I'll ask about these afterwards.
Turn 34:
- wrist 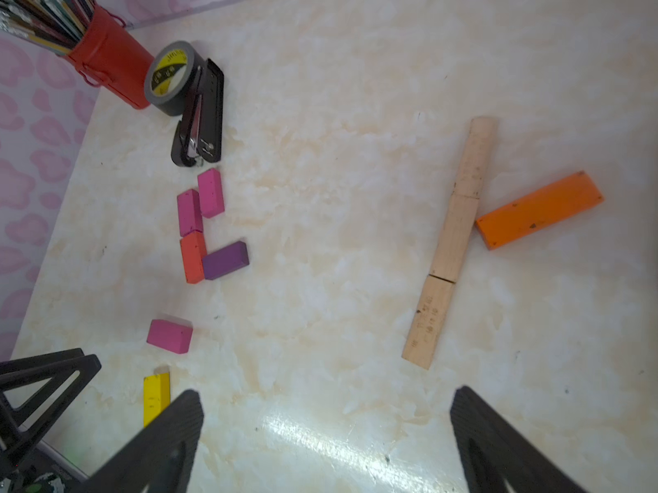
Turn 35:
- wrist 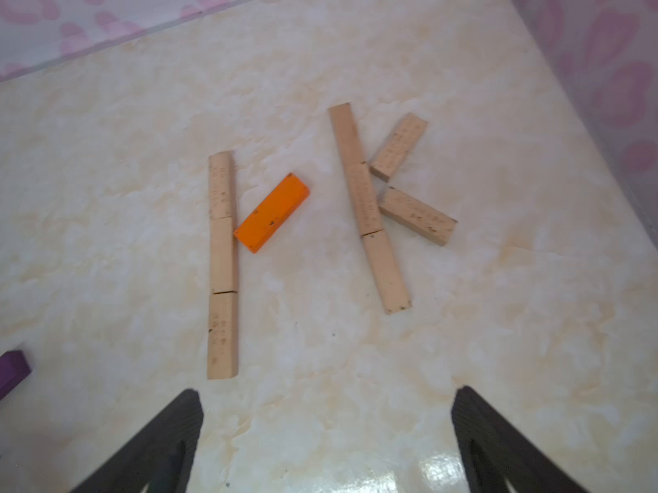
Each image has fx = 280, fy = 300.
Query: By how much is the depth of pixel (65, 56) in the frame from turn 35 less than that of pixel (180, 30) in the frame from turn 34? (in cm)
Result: 9.0
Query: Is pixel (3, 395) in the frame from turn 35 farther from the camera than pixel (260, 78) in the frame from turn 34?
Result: no
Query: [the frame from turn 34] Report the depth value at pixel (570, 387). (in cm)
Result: 22.2
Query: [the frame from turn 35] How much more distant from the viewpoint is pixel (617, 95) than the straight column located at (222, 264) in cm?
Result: 4.7
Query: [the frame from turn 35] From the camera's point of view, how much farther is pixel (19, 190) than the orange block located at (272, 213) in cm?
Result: 4.9
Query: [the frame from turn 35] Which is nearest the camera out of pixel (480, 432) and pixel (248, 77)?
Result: pixel (480, 432)
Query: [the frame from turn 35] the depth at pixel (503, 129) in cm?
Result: 31.7
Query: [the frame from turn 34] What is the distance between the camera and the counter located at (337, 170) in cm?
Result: 33.2
